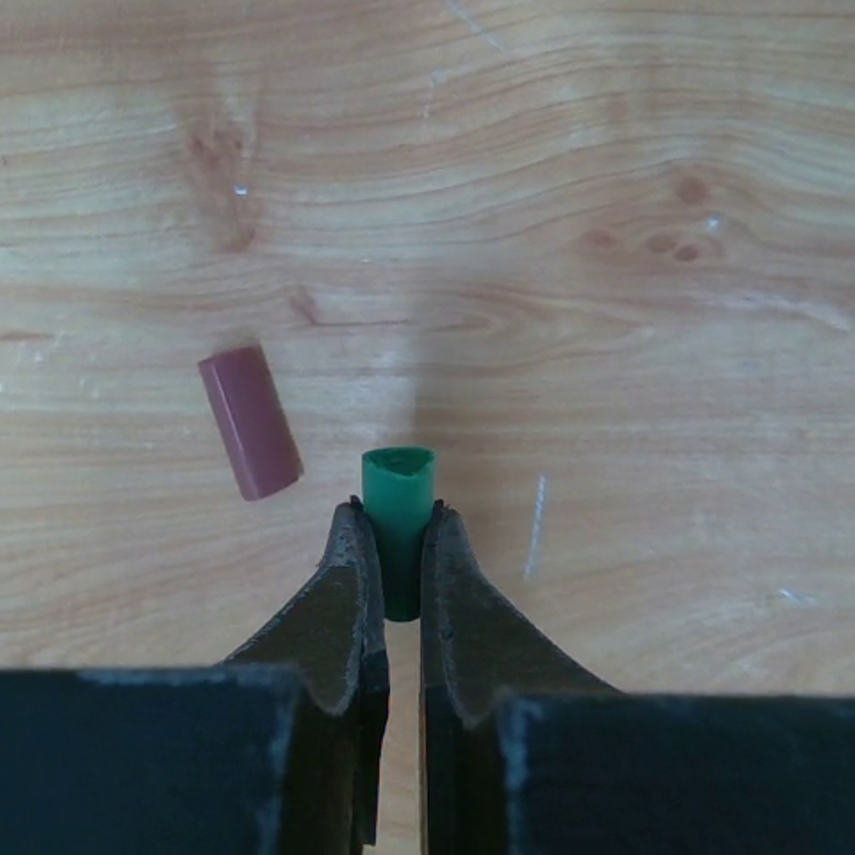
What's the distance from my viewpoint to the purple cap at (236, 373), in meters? approx. 0.16 meters
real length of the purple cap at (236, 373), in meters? approx. 0.03 meters
